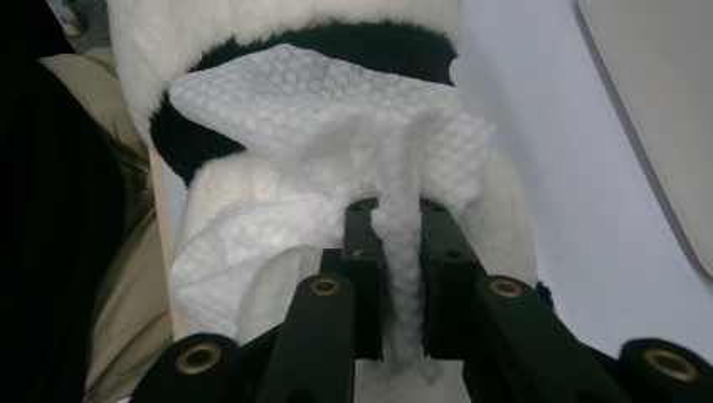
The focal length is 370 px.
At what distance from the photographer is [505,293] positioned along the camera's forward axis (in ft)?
0.217

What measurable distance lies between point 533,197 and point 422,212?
156 millimetres

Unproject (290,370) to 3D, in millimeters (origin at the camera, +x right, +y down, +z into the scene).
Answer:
(-9, 23, 50)

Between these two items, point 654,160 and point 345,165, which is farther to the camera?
point 654,160

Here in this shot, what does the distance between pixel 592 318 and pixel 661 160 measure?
0.103 metres

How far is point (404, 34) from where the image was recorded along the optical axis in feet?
0.376

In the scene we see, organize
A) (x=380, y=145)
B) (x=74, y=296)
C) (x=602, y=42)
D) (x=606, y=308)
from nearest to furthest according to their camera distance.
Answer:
(x=380, y=145) < (x=606, y=308) < (x=602, y=42) < (x=74, y=296)

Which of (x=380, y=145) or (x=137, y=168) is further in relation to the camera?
(x=137, y=168)

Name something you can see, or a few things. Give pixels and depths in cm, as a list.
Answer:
- white wipe (337, 108): 8.9 cm

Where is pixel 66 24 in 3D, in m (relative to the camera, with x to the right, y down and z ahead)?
(-0.801, -0.491, 1.003)

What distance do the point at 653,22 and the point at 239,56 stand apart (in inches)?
9.13

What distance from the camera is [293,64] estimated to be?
0.326 feet

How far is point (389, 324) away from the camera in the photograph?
0.276 feet

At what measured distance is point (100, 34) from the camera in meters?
1.050

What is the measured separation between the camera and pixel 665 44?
200mm

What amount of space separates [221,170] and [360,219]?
0.049 metres

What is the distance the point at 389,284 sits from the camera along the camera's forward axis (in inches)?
3.34

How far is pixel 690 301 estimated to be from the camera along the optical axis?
20.2cm
